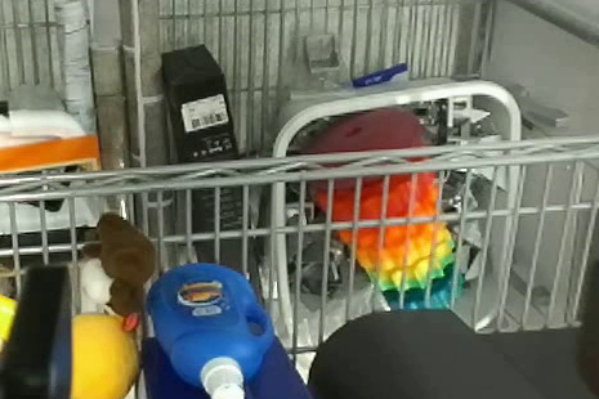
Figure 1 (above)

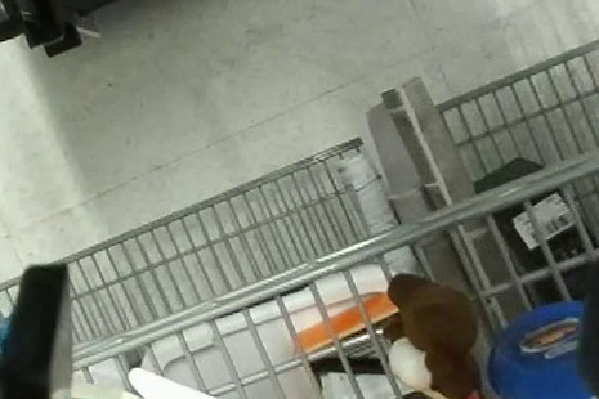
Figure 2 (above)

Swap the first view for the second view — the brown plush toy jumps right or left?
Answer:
Right.
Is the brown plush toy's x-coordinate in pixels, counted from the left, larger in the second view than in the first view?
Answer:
Yes.
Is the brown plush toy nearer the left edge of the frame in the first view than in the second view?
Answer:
Yes.
